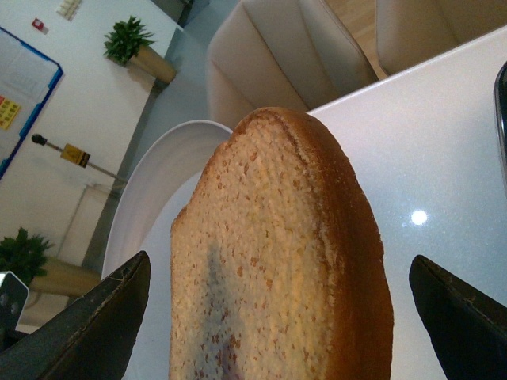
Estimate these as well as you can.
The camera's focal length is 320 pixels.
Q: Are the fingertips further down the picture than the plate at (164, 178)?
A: Yes.
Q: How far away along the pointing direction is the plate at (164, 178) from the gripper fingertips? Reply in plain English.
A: Roughly 13.9 centimetres ahead of the tips.
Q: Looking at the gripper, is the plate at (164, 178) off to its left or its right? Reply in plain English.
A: Left, as far as I can tell.
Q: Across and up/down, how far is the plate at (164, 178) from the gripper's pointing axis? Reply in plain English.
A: Move 7.7 centimetres left and 4.1 centimetres down.
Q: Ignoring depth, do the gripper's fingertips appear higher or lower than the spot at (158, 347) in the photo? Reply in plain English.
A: In the photo, the gripper's fingertips appear higher than the spot at (158, 347).
